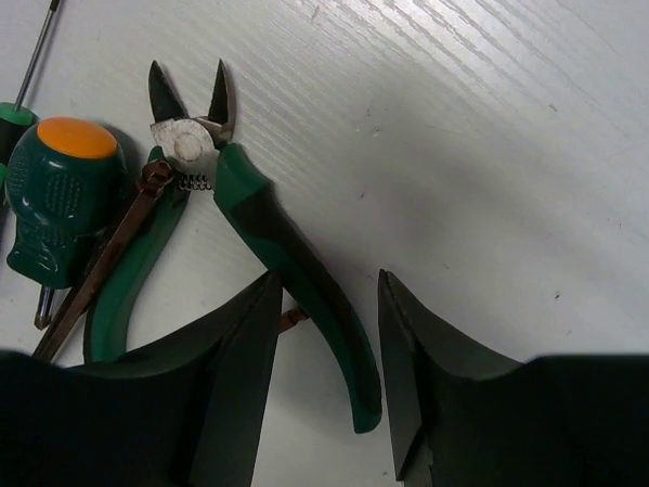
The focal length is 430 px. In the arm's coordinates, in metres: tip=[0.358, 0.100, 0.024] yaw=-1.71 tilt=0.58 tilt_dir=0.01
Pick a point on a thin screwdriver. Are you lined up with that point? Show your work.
Thin screwdriver: at (17, 118)
Where the gripper would land: (331, 272)
Gap right in the image ~ -0.112 m
Gap up in the image ~ 0.054 m
Image right, in the arm's axes = (cos(yaw), sin(yaw)) = (cos(-1.71), sin(-1.71)) = (-0.139, -0.990)
Image up, in the arm's axes = (-sin(yaw), cos(yaw)) = (0.990, -0.139)
Move = gap right * image right + gap up * image up = -0.112 * (-0.139, -0.990) + 0.054 * (0.990, -0.139) = (0.069, 0.103) m
New position = tip + move = (0.358, 0.100) + (0.069, 0.103) = (0.427, 0.203) m
Length of the move = sqrt(0.069**2 + 0.103**2) = 0.124 m
Lined up (within 0.02 m)? 0.124 >= 0.02, so no
